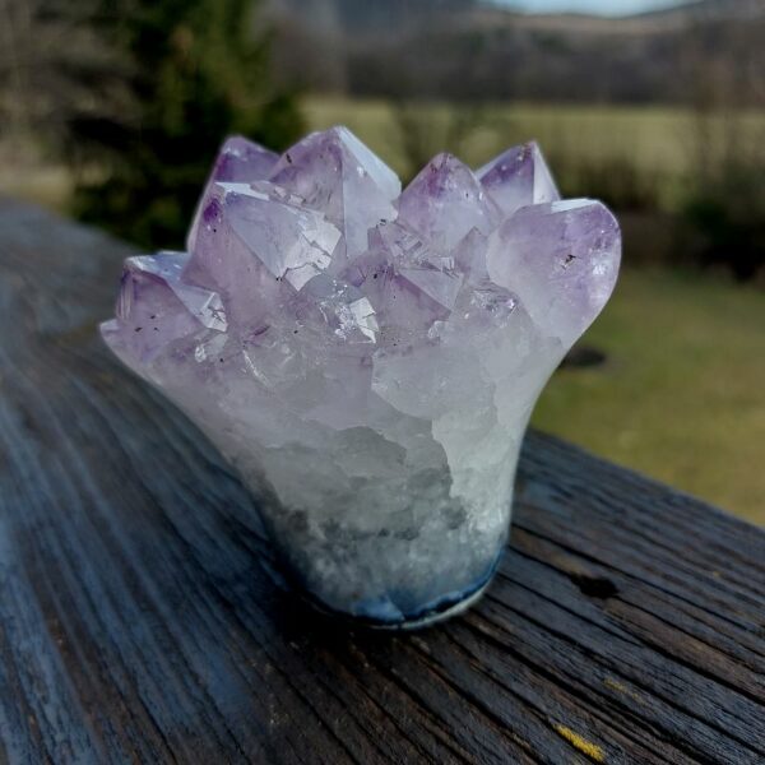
**Question:** Range to the mineral specimen? Measure in cm.
**Answer:** 18.7 centimetres, roughly.

**Question:** camera to the surface at 332,166 distance pls
Measure in cm.
**Answer:** Its depth is about 21.0 centimetres.

**Question:** depth from camera for the surface at 116,604
Measure in cm.
**Answer:** I'd say 22.9 centimetres.

**Question:** Depth of the surface at 321,172 from the viewer? Measure in cm.
**Answer:** Estimated at 21.2 centimetres.

**Question:** Could you estimate how far the surface at 427,217 is from the camera? Measure in cm.
**Answer:** About 20.6 centimetres.

**Question:** Using depth, how far is the mineral specimen at pixel 370,353 from the surface at 116,604? Measure in cm.
**Answer:** Somewhere around 8.2 centimetres.

